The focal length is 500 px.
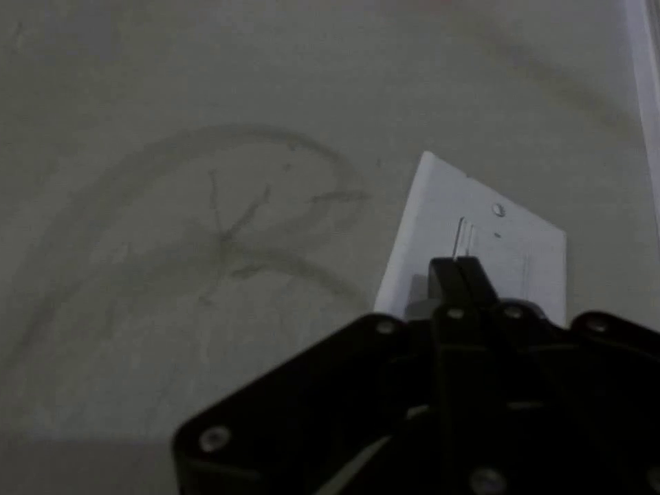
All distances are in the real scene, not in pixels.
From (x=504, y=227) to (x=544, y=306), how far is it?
3.9 centimetres

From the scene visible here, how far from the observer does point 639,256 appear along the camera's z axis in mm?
252

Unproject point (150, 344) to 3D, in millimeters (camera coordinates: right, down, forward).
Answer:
(-49, 26, 141)

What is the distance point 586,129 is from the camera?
298 millimetres

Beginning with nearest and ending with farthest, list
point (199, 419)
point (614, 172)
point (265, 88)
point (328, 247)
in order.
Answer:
point (199, 419) → point (328, 247) → point (265, 88) → point (614, 172)

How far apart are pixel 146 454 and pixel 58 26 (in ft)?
0.484

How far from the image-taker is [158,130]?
0.580 ft

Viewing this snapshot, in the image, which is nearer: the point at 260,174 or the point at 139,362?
the point at 139,362

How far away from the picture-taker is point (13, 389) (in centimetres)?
12.5

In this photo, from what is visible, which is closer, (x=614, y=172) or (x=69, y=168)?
(x=69, y=168)

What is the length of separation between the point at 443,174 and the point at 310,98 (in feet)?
0.218

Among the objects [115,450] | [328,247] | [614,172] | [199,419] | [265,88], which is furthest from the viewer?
[614,172]

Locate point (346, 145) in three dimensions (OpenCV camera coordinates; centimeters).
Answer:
(0.7, -4.2, 20.9)

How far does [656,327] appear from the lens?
22.9 centimetres

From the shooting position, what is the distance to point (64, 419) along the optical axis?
12.5 cm

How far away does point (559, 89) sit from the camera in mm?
309

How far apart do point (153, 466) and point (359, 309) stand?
77mm

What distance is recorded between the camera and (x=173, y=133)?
17.8 cm

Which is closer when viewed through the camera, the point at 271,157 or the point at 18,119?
the point at 18,119

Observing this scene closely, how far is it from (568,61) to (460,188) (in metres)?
0.183

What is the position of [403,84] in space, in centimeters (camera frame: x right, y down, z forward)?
(3.6, -8.0, 24.5)

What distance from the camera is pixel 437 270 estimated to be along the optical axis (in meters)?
0.150

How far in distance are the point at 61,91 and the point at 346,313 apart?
0.383 feet
